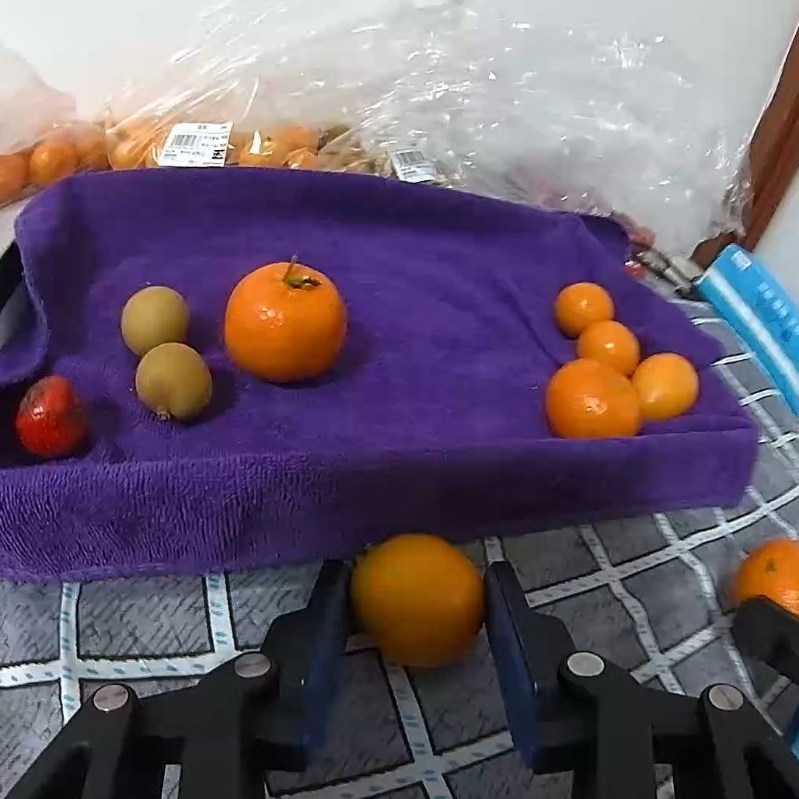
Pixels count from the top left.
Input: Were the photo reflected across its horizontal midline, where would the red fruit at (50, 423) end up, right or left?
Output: left
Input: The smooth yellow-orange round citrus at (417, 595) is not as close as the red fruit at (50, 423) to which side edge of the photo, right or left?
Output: left
